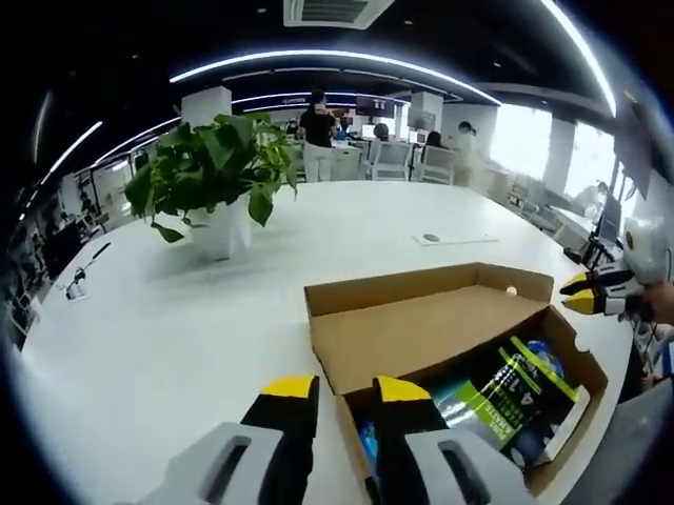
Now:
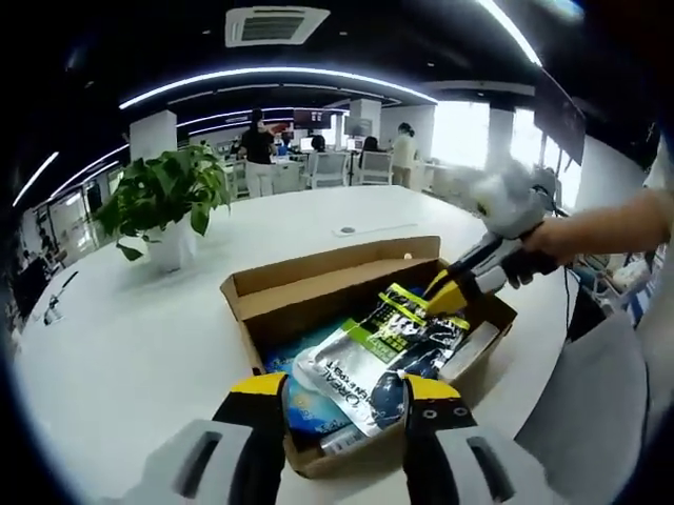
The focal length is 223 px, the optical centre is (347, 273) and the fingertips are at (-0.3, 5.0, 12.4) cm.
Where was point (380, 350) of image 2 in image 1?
[498, 425]
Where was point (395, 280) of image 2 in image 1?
[514, 333]
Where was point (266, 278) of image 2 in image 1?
[348, 297]
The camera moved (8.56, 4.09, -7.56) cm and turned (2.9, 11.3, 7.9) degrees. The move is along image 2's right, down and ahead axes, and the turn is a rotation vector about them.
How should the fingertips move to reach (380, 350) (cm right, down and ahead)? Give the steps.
In image 1: (498, 425)
Lens distortion: too large to triangulate
Depth ~ 21.8 cm
Right of the camera ~ 3.3 cm
Down from the camera ~ 7.9 cm
From the fingertips = (right, down, depth) - fingertips = (3.3, 7.9, 21.8) - (-0.3, 5.0, 12.4) = (3.6, 2.9, 9.4) cm
Between the fingers? no
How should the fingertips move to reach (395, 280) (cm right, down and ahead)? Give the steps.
In image 1: (514, 333)
Lens distortion: too large to triangulate
Depth ~ 29.3 cm
Right of the camera = (x - centre x) * depth / focal length = (395 - 347) * 29.3 / 223 = 6.3 cm
Down from the camera = (y - centre y) * depth / focal length = (280 - 273) * 29.3 / 223 = 0.9 cm
From the fingertips = (right, down, depth) - fingertips = (6.3, 0.9, 29.3) - (-0.3, 5.0, 12.4) = (6.6, -4.1, 16.9) cm
Between the fingers? no
